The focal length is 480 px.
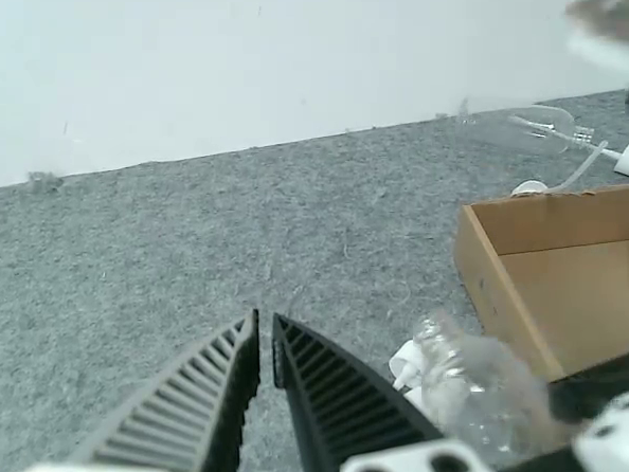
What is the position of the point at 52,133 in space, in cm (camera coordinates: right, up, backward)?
(-31.4, 12.2, -57.4)

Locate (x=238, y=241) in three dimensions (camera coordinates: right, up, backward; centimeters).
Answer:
(-7.4, -0.6, -46.2)

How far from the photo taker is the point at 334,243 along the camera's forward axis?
44.8cm

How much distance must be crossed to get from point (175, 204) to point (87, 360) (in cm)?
19.0

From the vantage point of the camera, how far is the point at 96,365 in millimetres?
376

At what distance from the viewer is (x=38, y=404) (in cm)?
35.7

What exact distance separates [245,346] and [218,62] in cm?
49.6

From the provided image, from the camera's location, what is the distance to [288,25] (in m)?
0.529

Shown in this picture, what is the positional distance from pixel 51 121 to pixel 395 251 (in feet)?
1.418

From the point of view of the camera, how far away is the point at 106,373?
1.214 ft

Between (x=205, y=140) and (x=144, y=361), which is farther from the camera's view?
(x=205, y=140)

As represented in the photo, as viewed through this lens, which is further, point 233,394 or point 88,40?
point 88,40

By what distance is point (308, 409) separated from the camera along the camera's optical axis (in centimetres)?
9.3

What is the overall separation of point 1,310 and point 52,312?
0.051m

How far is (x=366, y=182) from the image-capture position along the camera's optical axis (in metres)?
0.510

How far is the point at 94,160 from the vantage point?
0.597 m

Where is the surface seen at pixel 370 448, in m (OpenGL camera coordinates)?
(0.010, -0.036, -0.082)

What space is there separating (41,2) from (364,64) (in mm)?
345

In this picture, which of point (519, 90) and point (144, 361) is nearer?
point (144, 361)

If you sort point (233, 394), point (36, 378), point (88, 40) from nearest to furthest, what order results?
point (233, 394) → point (36, 378) → point (88, 40)

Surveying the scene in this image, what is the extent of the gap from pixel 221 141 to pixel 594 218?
41.5 centimetres

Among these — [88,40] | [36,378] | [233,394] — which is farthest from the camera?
[88,40]

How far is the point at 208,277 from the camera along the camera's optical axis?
1.423ft
